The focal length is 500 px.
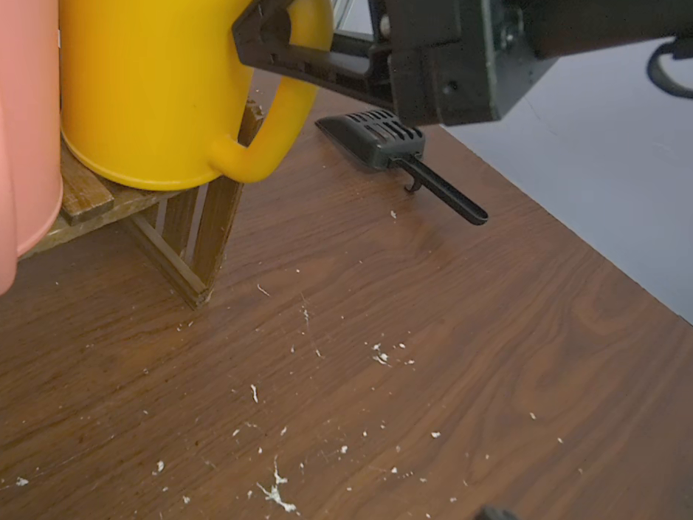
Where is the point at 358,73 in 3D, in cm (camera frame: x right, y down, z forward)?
(0.3, -5.8, 16.9)

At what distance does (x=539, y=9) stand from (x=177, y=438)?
299 millimetres

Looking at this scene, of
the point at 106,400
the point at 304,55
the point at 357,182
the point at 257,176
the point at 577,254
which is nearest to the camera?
the point at 304,55

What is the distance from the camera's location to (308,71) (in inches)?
7.32

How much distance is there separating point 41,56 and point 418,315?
40.4 cm

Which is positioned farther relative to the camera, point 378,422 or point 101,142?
point 378,422

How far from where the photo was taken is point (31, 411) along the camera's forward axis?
288 mm

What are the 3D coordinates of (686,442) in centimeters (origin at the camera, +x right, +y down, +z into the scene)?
(28.6, 14.6, 52.9)

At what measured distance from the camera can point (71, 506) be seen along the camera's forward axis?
0.877 ft

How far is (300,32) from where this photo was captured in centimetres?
18.4

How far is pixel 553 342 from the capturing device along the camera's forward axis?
0.55m

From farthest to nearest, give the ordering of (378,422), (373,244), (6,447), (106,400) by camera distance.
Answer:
(373,244), (378,422), (106,400), (6,447)

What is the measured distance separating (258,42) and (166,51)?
0.04m

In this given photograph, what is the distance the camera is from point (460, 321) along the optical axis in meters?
0.51

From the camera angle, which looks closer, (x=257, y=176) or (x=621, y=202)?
(x=257, y=176)

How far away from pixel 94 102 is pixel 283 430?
25.1 centimetres

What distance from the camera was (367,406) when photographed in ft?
1.32

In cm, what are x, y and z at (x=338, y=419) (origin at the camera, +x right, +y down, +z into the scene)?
(-1.1, 11.1, 38.7)

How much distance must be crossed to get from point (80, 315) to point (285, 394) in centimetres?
16.6

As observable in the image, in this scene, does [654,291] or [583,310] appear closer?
[583,310]

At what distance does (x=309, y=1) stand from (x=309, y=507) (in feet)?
0.93

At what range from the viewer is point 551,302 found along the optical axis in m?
0.59

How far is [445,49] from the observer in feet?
0.46
